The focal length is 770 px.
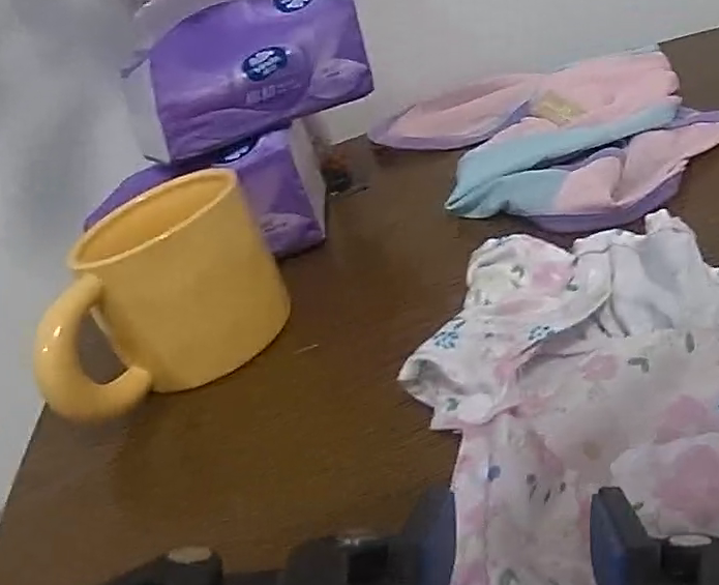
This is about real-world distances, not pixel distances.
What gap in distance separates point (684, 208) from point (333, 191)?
0.26 meters

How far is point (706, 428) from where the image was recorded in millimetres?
216

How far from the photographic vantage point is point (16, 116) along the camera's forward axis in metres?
0.65

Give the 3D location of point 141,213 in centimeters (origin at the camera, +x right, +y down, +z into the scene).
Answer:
(-12.1, -4.3, 40.9)

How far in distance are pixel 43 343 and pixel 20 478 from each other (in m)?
0.09

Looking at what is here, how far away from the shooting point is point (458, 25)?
0.64 meters

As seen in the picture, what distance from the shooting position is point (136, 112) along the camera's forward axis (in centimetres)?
46.3

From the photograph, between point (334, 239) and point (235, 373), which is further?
point (334, 239)

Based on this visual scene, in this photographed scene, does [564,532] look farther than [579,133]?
No

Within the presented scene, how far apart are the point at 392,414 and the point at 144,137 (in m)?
0.27

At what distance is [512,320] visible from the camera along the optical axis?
0.928 feet

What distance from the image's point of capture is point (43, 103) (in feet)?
2.12

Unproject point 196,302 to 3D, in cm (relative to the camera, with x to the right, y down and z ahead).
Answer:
(-7.7, 0.4, 35.3)

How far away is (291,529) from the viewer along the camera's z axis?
25.8cm

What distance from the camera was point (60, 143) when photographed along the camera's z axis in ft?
2.17

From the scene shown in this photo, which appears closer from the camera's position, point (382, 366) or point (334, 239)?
point (382, 366)

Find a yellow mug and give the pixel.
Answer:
(173,290)

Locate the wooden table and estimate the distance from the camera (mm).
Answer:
(318,342), 365 mm

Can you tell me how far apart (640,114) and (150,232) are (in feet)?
0.96
